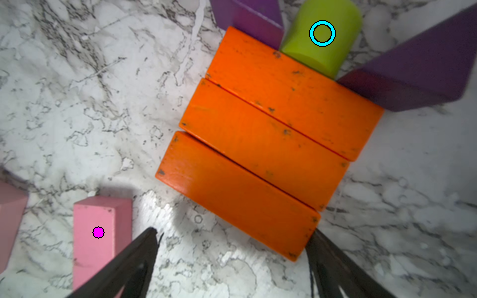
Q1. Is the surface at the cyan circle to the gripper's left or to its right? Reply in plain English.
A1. Pretty sure it's right.

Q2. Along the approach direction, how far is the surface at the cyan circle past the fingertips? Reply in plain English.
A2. Roughly 3.4 cm ahead of the tips.

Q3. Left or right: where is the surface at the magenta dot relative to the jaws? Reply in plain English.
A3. Looks like left.

